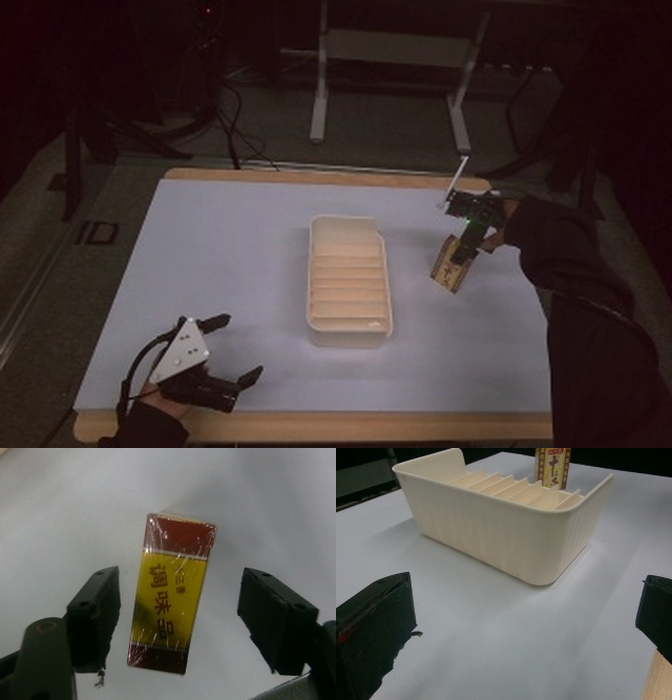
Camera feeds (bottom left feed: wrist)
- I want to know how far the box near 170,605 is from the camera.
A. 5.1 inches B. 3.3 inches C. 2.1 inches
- B.
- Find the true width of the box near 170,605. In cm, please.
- 2.3 centimetres
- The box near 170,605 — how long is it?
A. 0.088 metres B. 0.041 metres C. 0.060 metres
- C.
